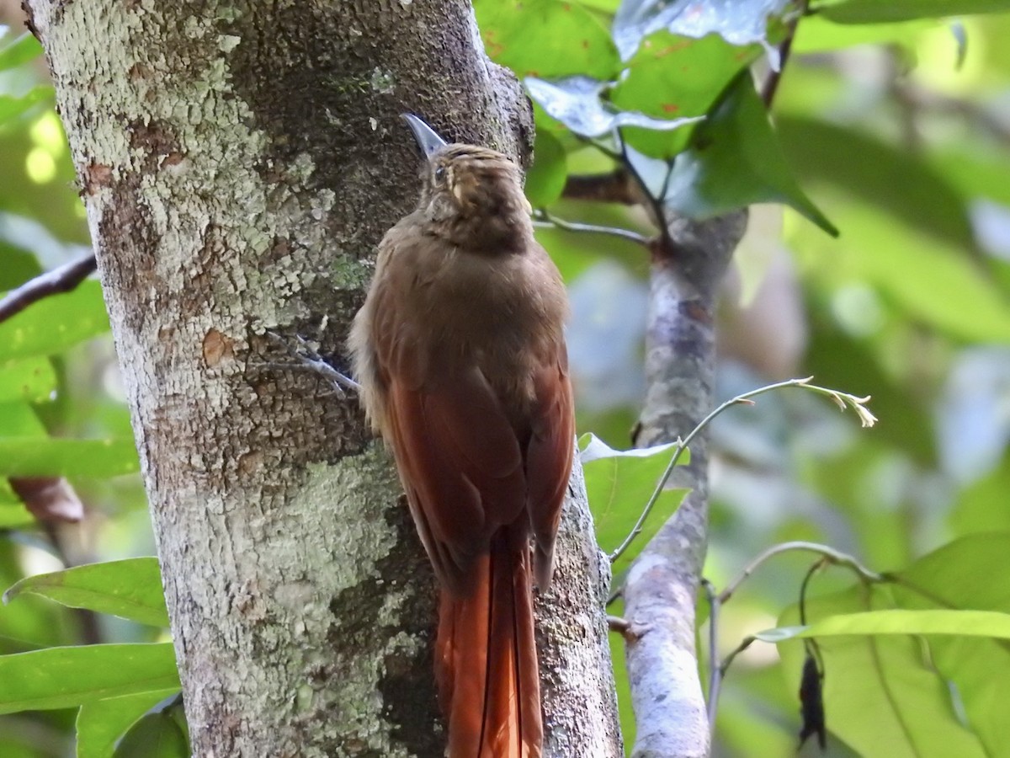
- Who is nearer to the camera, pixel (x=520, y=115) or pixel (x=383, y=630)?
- I'd say pixel (x=383, y=630).
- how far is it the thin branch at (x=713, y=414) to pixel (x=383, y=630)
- 135 millimetres or so.
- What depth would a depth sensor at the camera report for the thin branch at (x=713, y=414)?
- Its depth is about 546 millimetres.
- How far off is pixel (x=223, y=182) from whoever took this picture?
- It's roughly 480 millimetres from the lens.
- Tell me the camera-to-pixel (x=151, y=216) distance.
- It's about 481 millimetres away.
